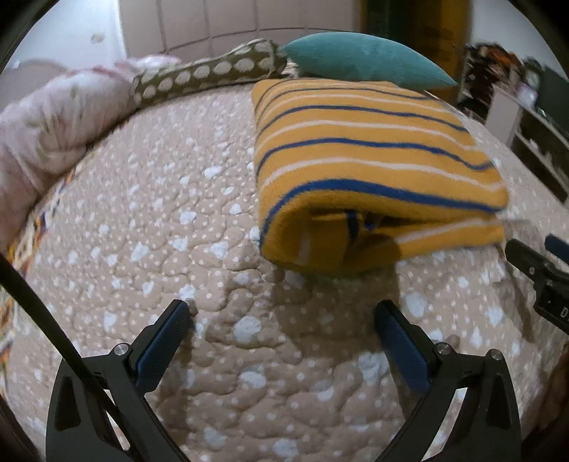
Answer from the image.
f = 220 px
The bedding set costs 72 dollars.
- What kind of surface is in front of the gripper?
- It is a bed with a pale, speckled cover.
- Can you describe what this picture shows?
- A black two-fingered gripper reaches over a bed towards a folded, striped piece of fabric, with pillows and more bedding behind it.
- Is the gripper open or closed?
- It is open.
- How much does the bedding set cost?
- The bedding set costs 72 dollars.
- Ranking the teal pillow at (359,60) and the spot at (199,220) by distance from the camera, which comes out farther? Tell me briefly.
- I think the teal pillow.
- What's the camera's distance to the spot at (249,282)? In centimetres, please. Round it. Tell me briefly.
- I'd say 12 cm.
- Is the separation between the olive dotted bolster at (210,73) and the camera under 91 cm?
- Yep
